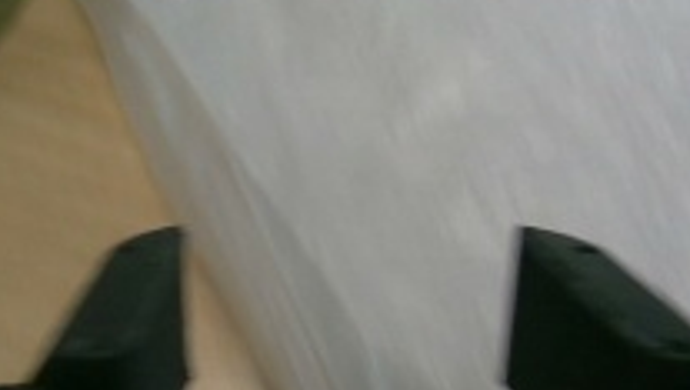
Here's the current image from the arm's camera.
Judging from the image, how far is pixel [585, 385] from pixel [601, 135]? Give it in cm. 10.3 cm
What's the depth of pixel [358, 181] in this frame? Give it in cm. 16.0 cm
I want to know how far pixel [268, 161] is from pixel [448, 65]. Give it in cm. 5.4 cm
Guess how far pixel [121, 141] is from the lens. Give it in cm. 16.6 cm
Checking: how far is pixel [318, 288] from pixel [121, 141]? Give it in cm. 6.0 cm
Estimate the distance from the camera to pixel [585, 385]. Give it in cm. 8.0 cm
Estimate depth: pixel [448, 65]. Give it in cm. 18.6 cm
